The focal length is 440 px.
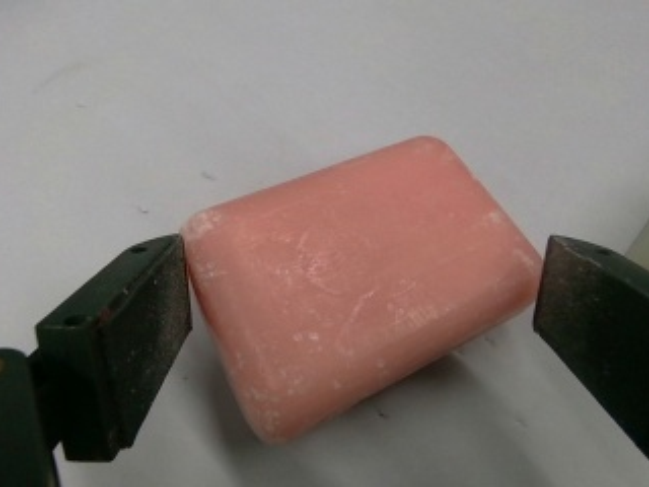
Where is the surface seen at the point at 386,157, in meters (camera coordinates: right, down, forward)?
(0.013, -0.019, 0.096)

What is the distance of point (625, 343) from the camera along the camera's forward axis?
7.2cm

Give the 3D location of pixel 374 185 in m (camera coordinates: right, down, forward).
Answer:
(0.010, -0.012, 0.092)

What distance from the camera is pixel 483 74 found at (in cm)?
17.8

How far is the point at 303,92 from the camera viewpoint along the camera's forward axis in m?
0.164

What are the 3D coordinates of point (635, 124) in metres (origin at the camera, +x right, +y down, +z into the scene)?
(0.123, -0.047, 0.173)

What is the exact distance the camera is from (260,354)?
7.5 centimetres

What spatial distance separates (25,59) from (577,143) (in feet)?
0.675

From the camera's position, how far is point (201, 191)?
0.138m

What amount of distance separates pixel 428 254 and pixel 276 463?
0.060 m

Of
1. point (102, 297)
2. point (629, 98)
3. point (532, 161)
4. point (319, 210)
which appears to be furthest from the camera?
point (629, 98)

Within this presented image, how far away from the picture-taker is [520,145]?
6.33 inches

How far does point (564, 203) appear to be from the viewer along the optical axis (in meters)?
0.149

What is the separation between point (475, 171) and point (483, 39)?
0.076m

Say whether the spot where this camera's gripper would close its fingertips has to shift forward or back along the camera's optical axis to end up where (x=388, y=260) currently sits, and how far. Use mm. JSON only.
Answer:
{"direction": "back", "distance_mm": 28}

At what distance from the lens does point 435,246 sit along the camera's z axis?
8.7cm

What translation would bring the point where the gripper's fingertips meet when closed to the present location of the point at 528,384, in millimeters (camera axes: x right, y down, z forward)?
(45, 31, 4)

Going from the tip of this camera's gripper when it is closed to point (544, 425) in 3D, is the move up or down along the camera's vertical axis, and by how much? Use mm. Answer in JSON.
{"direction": "down", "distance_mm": 40}

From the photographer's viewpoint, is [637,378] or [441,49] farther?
[441,49]

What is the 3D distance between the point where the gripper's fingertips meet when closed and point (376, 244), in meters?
0.027

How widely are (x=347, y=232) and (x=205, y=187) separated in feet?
0.225

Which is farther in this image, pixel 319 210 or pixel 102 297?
pixel 319 210

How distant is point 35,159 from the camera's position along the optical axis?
138mm

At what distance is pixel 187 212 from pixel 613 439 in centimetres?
13.2

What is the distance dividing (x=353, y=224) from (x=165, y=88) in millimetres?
109

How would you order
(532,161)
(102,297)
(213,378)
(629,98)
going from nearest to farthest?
(102,297) → (213,378) → (532,161) → (629,98)

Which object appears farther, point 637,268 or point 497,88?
point 497,88
